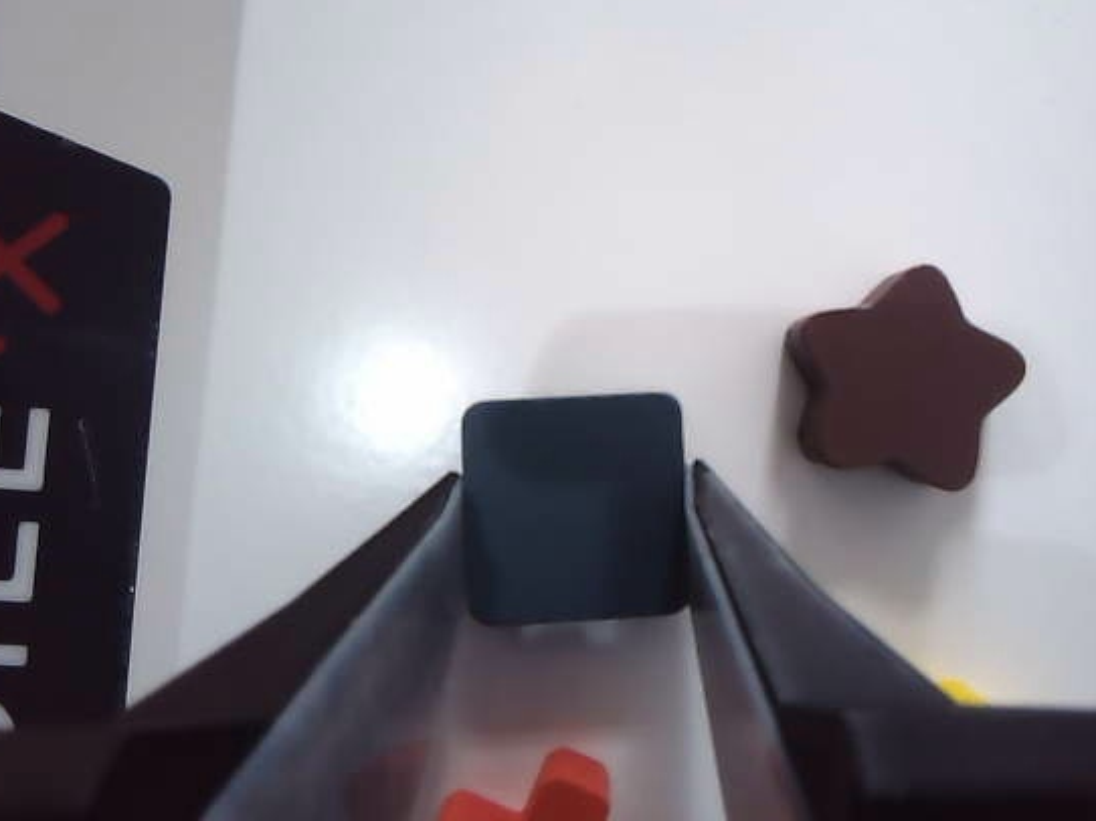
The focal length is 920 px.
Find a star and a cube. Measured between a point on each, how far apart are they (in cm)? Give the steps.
Star: pixel (904, 377), depth ~ 13.4 cm
Cube: pixel (575, 504), depth ~ 12.8 cm
Offset in the image plane ~ 5.1 cm
Depth offset = 13.4 - 12.8 = 0.6 cm
Straight-line distance = sqrt(offset in the image plane**2 + depth offset**2) = sqrt(5.1**2 + 0.6**2) = 5.1 cm
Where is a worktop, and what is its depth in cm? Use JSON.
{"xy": [581, 112], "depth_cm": 14.6}
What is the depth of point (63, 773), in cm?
4.5
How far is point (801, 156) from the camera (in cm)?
14.5
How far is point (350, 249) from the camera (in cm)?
14.6
